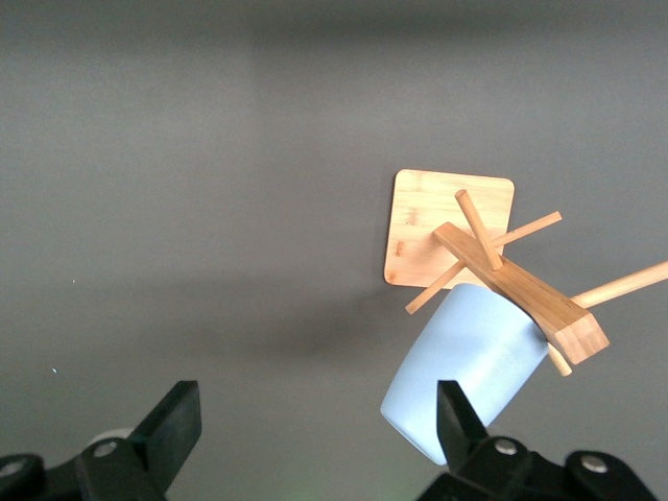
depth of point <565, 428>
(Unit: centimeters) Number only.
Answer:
63.6
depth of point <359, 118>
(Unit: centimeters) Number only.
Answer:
53.3
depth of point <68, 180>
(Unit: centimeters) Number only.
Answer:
55.3
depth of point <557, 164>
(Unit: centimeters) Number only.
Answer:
54.6
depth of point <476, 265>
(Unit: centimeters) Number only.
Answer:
37.9
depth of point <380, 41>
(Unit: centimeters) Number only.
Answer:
51.2
